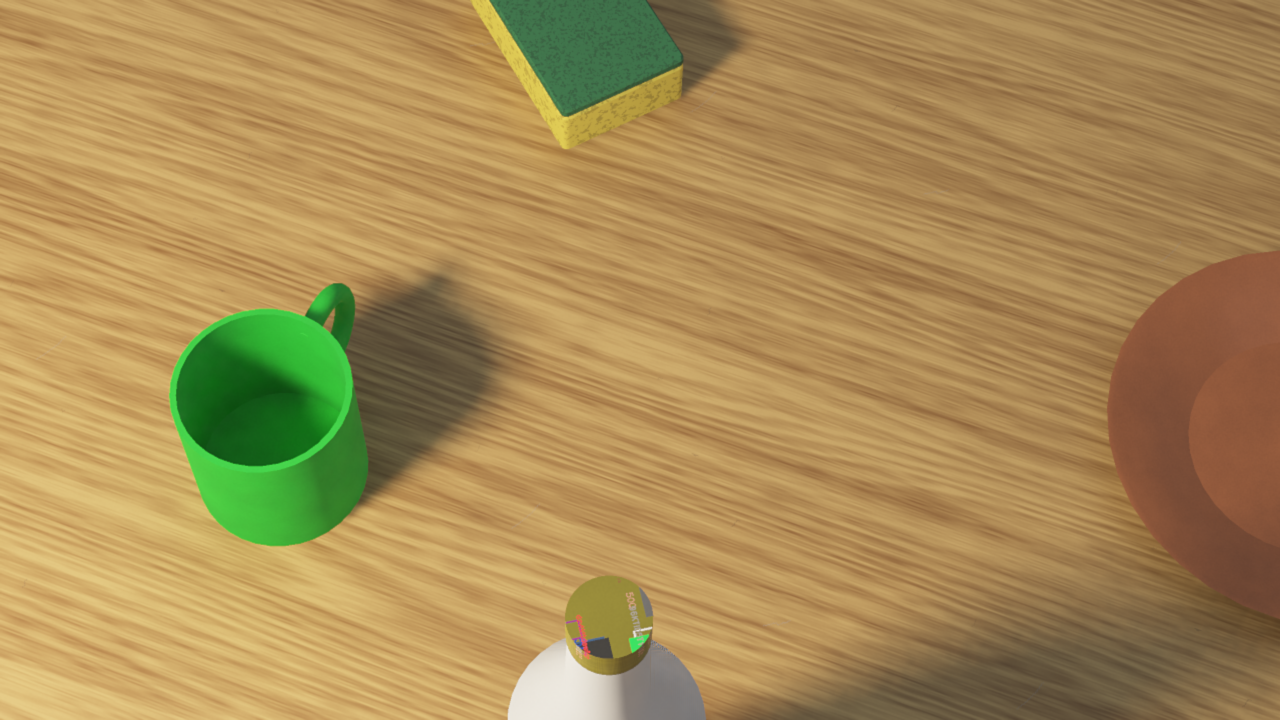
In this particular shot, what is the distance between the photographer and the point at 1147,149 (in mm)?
1251

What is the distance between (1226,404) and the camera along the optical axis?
1.181m

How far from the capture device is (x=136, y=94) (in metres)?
1.254

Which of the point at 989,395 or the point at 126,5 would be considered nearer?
the point at 989,395

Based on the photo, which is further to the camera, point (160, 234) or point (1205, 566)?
point (160, 234)

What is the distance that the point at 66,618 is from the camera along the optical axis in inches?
44.23

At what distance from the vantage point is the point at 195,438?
113.5 centimetres

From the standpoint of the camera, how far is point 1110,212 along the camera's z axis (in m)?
1.234

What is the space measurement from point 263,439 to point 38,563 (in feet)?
0.397

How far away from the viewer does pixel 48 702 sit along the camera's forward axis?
1105mm

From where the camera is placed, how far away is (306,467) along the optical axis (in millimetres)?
1074

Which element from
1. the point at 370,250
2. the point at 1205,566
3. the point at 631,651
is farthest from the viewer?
the point at 370,250

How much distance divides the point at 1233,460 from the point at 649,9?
0.374 meters

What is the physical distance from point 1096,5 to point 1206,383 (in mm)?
232

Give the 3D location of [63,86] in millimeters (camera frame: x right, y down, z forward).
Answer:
(-303, -144, 1256)

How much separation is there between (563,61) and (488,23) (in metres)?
0.066

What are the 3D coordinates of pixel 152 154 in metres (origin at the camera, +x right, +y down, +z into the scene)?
(-0.253, -0.107, 1.238)
